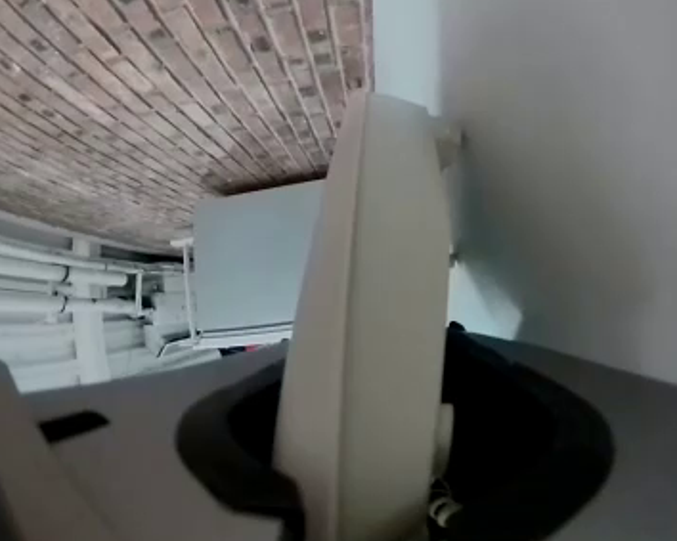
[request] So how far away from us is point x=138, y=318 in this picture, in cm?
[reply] 229.5
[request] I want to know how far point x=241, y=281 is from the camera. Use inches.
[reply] 40.8
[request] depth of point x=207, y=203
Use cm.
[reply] 107.3
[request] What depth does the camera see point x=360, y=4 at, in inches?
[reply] 14.2
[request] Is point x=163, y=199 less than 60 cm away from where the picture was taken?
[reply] No.
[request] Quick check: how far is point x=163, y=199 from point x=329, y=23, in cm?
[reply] 107.0
